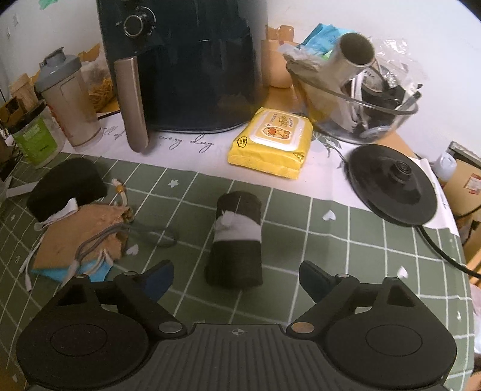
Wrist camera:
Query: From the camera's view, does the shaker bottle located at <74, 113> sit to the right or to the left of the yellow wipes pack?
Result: left
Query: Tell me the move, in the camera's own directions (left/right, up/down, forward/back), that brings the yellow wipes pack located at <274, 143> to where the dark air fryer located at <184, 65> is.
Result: 0.111 m left, then 0.103 m up, then 0.020 m back
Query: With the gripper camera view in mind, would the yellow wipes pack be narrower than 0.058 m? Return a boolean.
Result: false
